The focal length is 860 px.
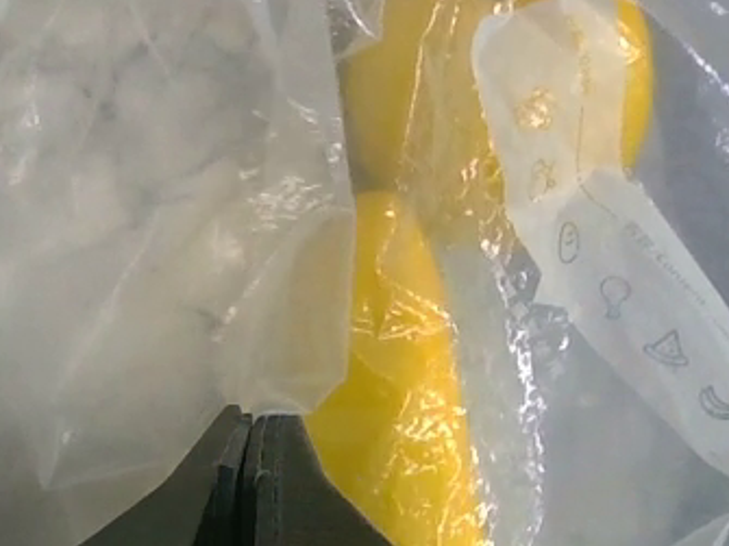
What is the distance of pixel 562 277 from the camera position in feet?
0.653

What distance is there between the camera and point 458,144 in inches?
7.69

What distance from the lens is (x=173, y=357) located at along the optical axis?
0.529ft

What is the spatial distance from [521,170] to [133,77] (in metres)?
0.087

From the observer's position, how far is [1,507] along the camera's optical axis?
0.128 meters

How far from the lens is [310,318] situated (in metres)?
0.170

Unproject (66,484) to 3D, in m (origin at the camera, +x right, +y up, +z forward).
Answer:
(-0.051, -0.036, 0.141)

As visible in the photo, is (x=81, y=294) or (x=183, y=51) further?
(x=183, y=51)

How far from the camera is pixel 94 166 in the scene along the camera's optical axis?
0.534 ft

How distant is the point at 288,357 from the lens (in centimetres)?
16.7

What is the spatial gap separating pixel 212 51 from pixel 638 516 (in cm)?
14.4

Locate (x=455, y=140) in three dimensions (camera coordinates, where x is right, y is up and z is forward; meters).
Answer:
(0.020, 0.029, 0.195)

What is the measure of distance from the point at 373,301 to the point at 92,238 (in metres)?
0.057

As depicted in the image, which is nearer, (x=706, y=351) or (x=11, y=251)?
(x=11, y=251)

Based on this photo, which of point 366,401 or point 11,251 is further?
point 366,401

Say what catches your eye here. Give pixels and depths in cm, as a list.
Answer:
- banana (408,416): 17.0 cm

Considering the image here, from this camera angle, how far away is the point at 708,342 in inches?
7.89

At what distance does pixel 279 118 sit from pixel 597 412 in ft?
0.328
